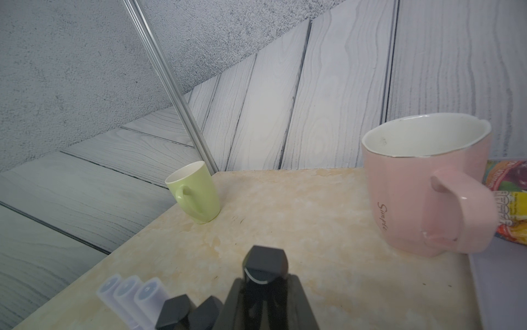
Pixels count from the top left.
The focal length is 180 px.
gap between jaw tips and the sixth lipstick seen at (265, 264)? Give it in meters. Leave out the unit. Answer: 0.017
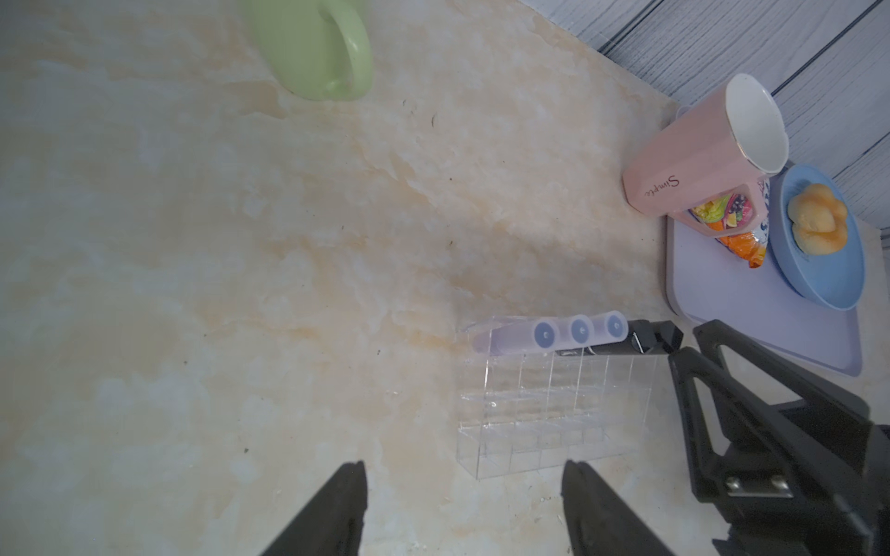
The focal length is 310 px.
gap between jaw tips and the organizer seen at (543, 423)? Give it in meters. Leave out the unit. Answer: 0.189
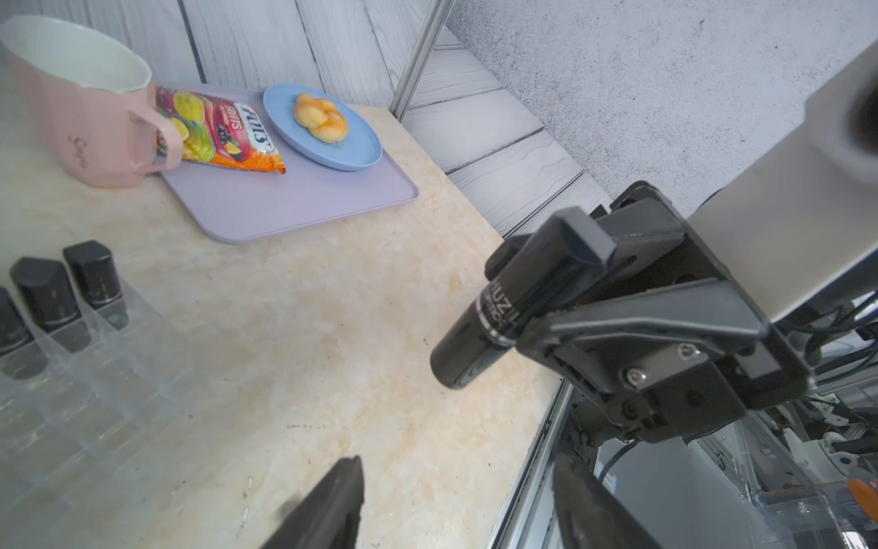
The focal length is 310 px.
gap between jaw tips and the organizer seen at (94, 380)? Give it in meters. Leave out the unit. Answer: 0.297
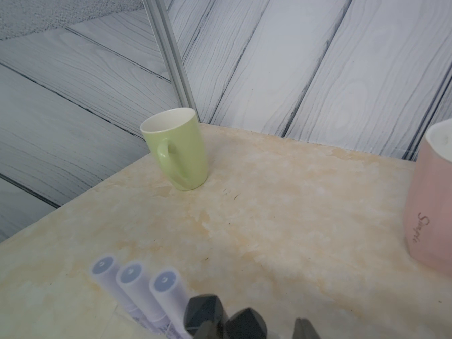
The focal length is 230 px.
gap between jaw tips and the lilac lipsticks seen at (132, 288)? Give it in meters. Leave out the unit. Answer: 0.073
